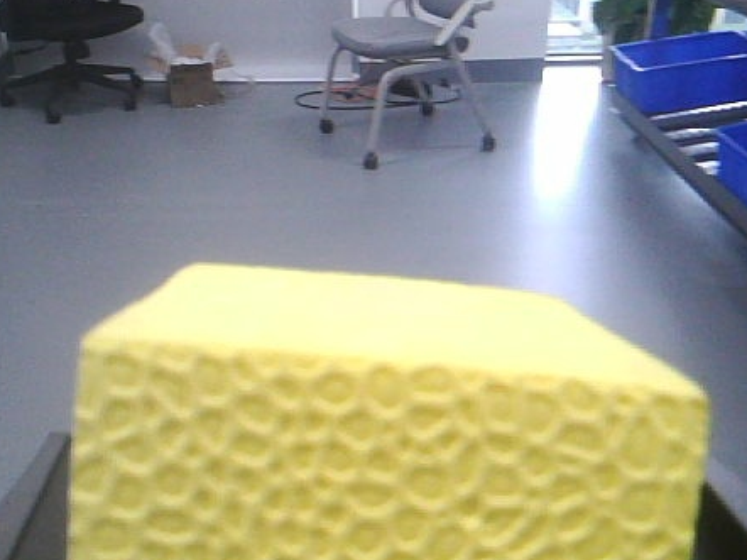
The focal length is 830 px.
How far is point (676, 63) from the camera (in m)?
2.941
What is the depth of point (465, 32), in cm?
303.3
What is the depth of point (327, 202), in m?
2.698
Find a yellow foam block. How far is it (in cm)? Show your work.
Pixel: (350, 483)
Edge pixels: (73, 478), (702, 478)
Apparent span = 702 - 73 = 629 px
True span ≈ 5.5 cm
Distance = focal length * true span / apparent span = 830 * 5.5 / 629 = 7.3 cm
